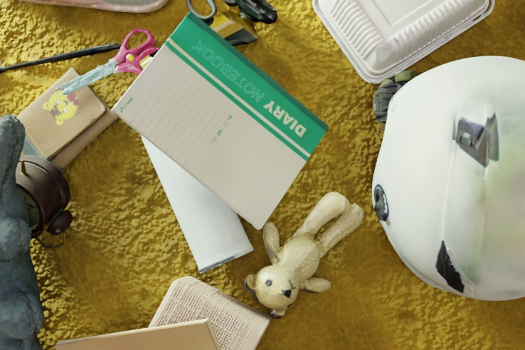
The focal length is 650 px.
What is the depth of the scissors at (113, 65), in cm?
78.3
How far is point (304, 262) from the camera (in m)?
0.689
